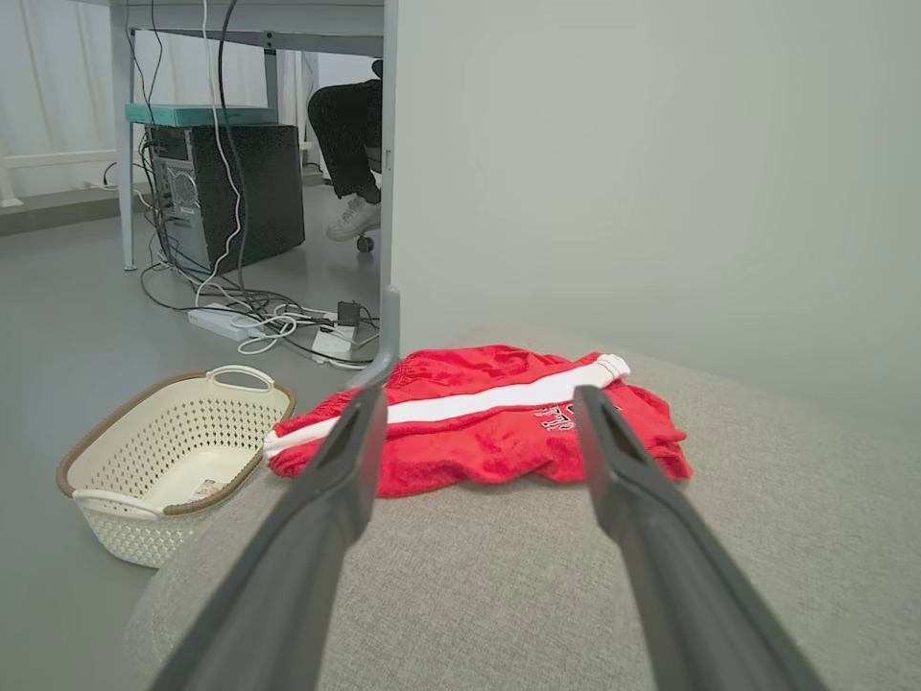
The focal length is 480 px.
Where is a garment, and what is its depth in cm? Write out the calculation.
Position in the image: (347, 104)
Edges: (345, 84), (345, 195)
Span in the image = 195 - 84 = 111 px
Physical span ≈ 37.7 cm
Depth = focal length * physical span / span in the image = 480 * 37.7 / 111 = 163.0 cm
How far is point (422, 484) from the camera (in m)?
0.312
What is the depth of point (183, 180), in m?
1.373
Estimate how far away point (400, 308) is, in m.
1.011
